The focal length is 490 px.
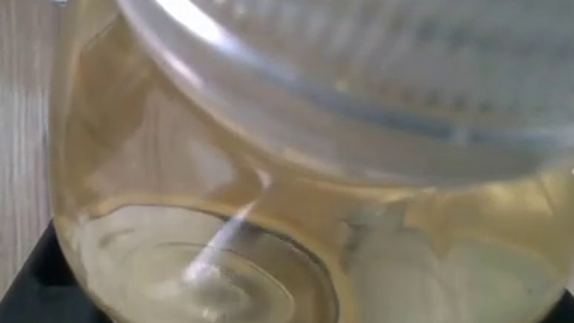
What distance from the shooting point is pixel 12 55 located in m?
0.278

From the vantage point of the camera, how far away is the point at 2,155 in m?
0.255

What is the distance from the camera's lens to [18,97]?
0.272 meters

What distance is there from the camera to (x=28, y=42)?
28.7 centimetres

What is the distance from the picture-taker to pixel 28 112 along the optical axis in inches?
10.78
